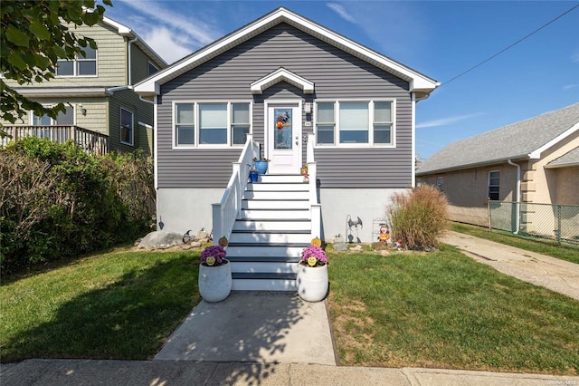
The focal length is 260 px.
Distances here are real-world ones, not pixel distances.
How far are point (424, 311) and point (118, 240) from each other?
8328 millimetres

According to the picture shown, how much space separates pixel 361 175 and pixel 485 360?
20.1 ft

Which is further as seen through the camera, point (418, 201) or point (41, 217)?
point (418, 201)

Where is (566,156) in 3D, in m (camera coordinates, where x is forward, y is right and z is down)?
(9.97, 10.52, -1.39)

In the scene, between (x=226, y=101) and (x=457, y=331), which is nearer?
(x=457, y=331)

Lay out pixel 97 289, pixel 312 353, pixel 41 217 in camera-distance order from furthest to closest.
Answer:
1. pixel 41 217
2. pixel 97 289
3. pixel 312 353

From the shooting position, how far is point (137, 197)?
9.57 m

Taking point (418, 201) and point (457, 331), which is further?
point (418, 201)

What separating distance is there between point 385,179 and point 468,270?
352 centimetres

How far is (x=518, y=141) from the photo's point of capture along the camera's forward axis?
1223cm

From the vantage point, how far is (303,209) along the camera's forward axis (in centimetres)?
658

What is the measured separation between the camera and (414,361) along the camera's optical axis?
285cm

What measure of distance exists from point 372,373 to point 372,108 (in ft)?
24.8

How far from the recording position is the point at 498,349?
10.0 ft

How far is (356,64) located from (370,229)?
5319 millimetres

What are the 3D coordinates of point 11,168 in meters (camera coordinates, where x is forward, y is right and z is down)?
(5.34, -5.65, -0.51)

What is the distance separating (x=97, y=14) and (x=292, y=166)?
276 inches

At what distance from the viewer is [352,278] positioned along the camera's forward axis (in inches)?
206

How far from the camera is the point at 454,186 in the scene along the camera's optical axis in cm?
1495

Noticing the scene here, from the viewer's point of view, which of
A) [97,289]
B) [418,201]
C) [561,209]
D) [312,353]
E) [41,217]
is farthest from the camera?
[561,209]

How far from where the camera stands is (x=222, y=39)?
8328mm

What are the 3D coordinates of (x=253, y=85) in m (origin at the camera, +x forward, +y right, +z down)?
(8.38, -1.14, -3.42)

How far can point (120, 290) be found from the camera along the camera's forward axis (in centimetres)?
463
